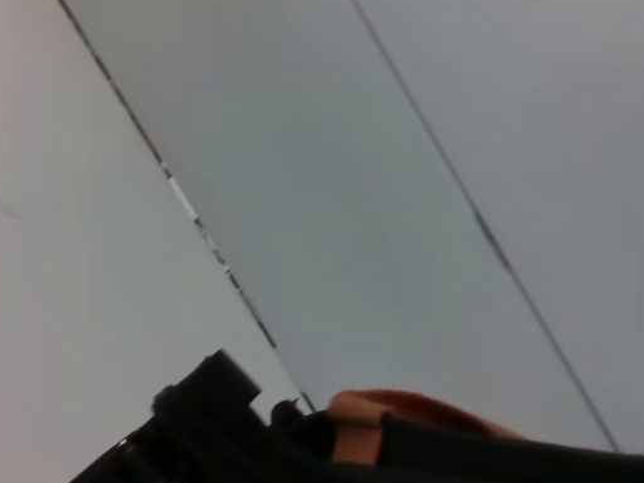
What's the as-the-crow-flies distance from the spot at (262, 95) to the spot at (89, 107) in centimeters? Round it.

Approx. 26cm

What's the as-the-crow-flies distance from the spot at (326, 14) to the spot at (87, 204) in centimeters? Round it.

Approx. 38cm

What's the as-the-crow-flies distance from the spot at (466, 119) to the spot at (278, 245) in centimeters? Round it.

Approx. 30cm

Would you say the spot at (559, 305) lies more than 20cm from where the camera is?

Yes

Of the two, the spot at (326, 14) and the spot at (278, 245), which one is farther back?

The spot at (278, 245)

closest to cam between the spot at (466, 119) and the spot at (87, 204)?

The spot at (466, 119)

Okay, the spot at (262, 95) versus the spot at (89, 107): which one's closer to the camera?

The spot at (262, 95)

